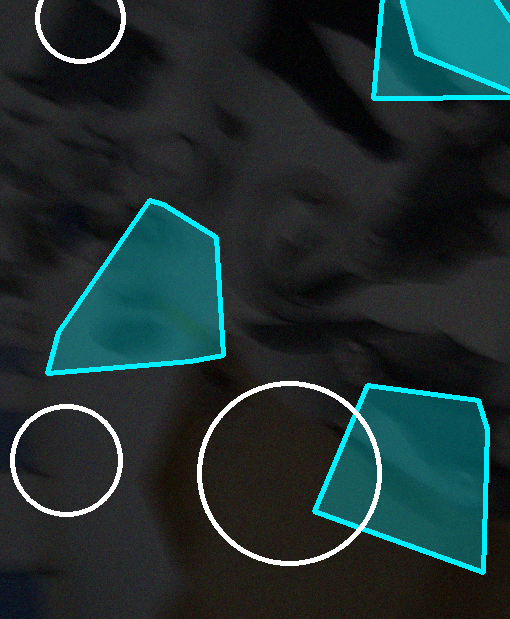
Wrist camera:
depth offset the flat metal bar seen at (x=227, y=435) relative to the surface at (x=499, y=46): -545 mm.
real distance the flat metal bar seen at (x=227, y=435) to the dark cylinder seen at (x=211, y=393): 76 mm.
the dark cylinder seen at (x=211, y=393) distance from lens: 624 mm.
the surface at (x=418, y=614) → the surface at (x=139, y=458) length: 2461 mm.
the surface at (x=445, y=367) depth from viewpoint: 84 mm.
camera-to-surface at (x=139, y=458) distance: 2427 mm.
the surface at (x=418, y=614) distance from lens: 255 mm.
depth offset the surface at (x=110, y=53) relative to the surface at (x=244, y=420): 3281 mm.
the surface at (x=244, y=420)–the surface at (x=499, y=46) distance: 1505 mm.
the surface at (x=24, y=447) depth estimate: 4337 mm.
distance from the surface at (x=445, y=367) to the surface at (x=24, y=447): 5314 mm.
